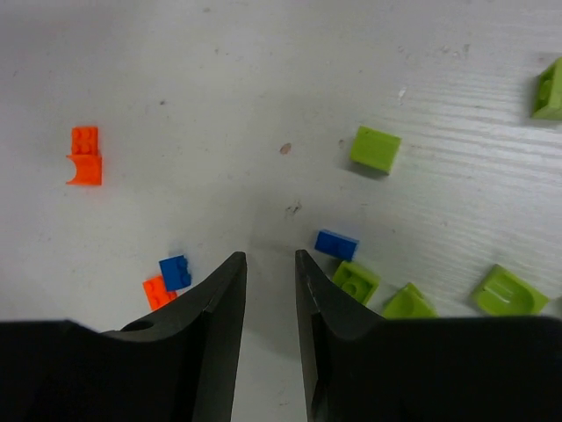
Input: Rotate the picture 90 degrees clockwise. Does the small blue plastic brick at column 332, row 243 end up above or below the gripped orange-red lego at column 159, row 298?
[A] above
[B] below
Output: B
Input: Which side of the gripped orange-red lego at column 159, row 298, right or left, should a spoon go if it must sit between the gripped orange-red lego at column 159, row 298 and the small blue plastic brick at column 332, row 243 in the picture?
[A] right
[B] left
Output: A
